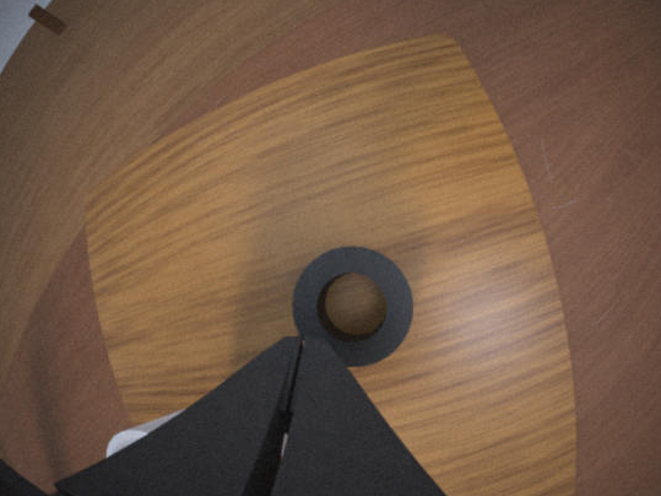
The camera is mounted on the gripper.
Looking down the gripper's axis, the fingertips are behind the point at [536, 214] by 0.06m.
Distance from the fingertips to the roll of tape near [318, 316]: 0.04m.
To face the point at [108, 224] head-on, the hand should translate 0.17m to the left and 0.02m up.
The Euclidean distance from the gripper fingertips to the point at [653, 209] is 0.23m.
